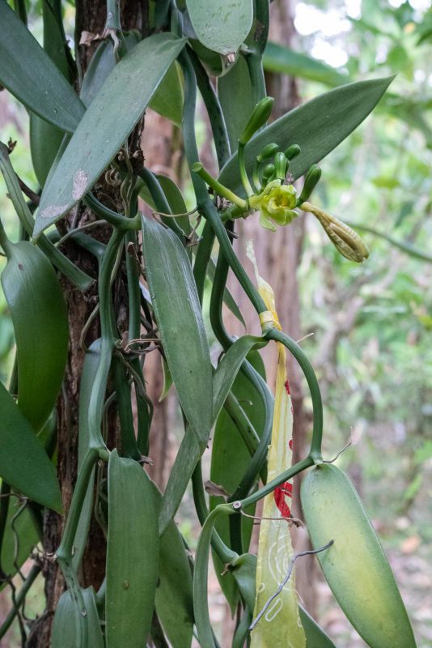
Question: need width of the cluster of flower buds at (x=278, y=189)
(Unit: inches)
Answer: 2.6 inches

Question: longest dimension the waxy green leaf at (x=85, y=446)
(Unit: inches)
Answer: 6.4 inches

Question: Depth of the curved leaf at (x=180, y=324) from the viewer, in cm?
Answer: 67.2 centimeters

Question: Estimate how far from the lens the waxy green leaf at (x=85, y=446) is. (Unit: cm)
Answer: 75.6 centimeters

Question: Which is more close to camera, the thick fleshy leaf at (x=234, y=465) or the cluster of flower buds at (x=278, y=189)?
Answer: the cluster of flower buds

